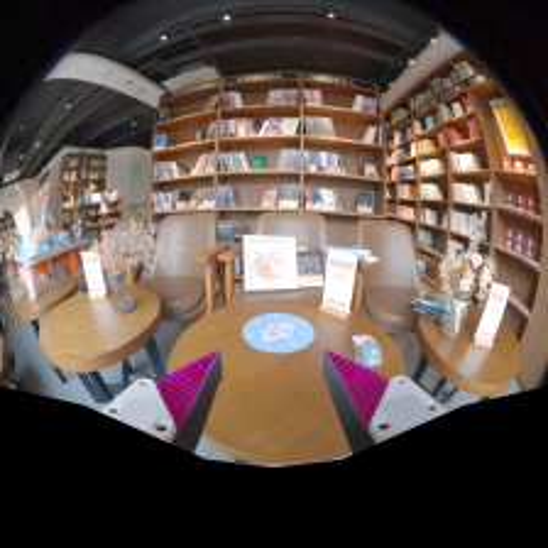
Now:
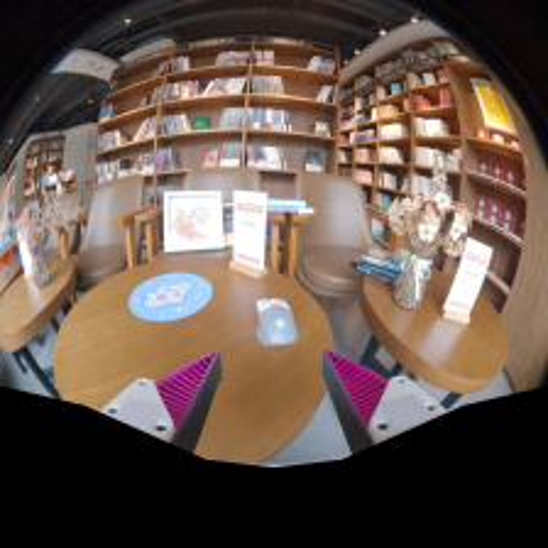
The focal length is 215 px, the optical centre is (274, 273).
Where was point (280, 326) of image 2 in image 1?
[373, 354]
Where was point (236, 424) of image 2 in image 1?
hidden
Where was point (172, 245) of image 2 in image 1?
[252, 285]
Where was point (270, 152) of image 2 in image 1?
[325, 194]
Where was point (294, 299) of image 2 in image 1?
[374, 335]
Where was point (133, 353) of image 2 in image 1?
[265, 377]
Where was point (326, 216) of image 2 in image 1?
[383, 260]
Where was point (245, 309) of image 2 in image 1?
[342, 343]
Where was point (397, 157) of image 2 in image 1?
[437, 194]
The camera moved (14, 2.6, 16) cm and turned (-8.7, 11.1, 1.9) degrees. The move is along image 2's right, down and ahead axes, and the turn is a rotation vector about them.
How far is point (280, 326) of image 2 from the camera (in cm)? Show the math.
Same point in image 1: (373, 354)
Lens distortion: too large to triangulate
Estimated depth ≈ 34.1 cm
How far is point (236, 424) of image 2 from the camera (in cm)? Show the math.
Same point in image 1: hidden, so can't triangulate
Estimated depth ≈ 21.2 cm
